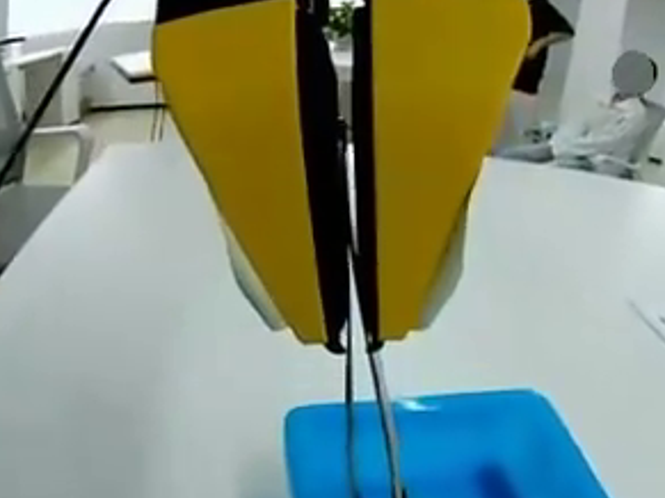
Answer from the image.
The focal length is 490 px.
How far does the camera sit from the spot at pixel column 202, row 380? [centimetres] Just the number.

27.0

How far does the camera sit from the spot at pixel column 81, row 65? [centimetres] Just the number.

391.9

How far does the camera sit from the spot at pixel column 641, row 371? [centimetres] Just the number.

30.4

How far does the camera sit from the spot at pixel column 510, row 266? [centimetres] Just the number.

43.6

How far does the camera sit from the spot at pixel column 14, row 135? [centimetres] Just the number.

134.8

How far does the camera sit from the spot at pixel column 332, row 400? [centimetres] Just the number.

26.5

